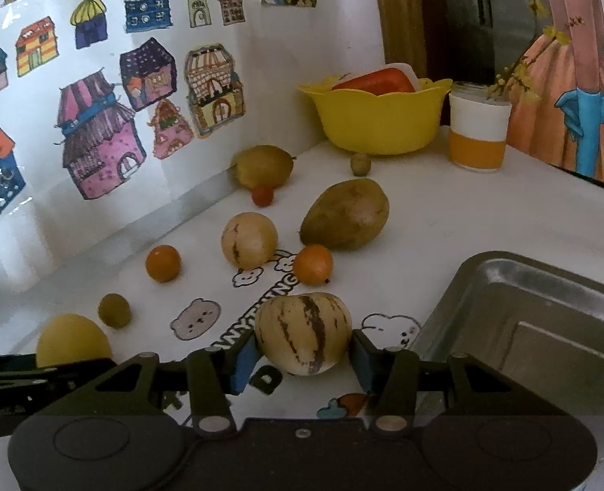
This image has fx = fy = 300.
(1) How far off is the spot at (199, 173) from whoever took this picture? (in metres) Digits only.
Solution: 0.311
(2) Work out which of the spot at (276, 78) and the spot at (547, 160) is closer to the camera.
Solution: spot at (276, 78)
(3) How far back from the lens is the spot at (234, 239)? (in metres) Digits only.
Solution: 0.223
(4) Checking: how far is the spot at (534, 239) from my camera right now? (in metres) Digits only.
Solution: 0.216
(5) Depth estimate for the spot at (251, 255), please. (in metres) Digits only.
Solution: 0.226
(6) What's the length of the vector from the spot at (547, 160) to the spot at (251, 255)? (in metres) Digits only.
Solution: 0.743
(7) Has the spot at (64, 220) got more than 0.1 meters of space between it and the camera? Answer yes or no.
Solution: yes
